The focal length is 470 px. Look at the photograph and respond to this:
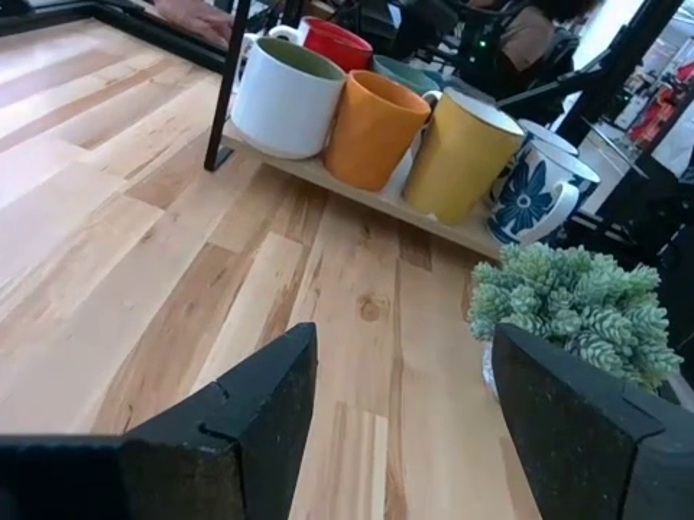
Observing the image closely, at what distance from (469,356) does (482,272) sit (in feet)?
0.308

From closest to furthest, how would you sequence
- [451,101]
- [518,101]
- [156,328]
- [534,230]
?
[156,328], [451,101], [534,230], [518,101]

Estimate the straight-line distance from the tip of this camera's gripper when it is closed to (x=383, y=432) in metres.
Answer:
0.236

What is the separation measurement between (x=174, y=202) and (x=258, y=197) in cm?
9.1

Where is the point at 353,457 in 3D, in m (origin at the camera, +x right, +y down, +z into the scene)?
(0.004, 0.126, 0.298)

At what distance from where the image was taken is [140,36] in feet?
2.356

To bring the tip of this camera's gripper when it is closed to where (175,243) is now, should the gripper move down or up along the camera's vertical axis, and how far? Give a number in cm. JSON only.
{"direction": "up", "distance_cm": 3.4}

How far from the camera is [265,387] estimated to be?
73 mm

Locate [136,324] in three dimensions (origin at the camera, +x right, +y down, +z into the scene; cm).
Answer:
(-13.9, 4.3, 31.5)

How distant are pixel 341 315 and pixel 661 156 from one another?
3022mm

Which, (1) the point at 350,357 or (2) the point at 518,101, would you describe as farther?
(2) the point at 518,101

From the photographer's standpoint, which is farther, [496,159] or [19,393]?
[496,159]

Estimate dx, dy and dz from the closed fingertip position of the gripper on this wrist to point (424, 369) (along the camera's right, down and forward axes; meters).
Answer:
(0.050, 0.071, 0.279)

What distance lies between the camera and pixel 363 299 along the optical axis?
0.428 m

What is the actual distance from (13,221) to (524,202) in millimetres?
452

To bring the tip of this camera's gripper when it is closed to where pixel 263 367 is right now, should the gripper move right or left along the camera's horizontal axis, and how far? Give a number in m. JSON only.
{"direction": "left", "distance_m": 0.030}

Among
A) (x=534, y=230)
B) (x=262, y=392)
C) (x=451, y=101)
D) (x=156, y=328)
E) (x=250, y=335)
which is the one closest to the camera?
(x=262, y=392)

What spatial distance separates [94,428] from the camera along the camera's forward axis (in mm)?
254

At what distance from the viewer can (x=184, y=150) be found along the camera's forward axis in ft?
1.675

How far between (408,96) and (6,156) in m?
0.371

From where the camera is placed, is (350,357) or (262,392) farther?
(350,357)

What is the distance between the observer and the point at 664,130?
2695 millimetres

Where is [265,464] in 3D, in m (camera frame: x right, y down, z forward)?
(-0.012, 0.030, 0.068)

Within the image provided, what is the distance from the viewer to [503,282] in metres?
0.361

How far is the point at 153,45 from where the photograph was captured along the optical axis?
0.718 metres

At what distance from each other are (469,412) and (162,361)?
23.1cm

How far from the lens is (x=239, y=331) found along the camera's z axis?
34.4cm
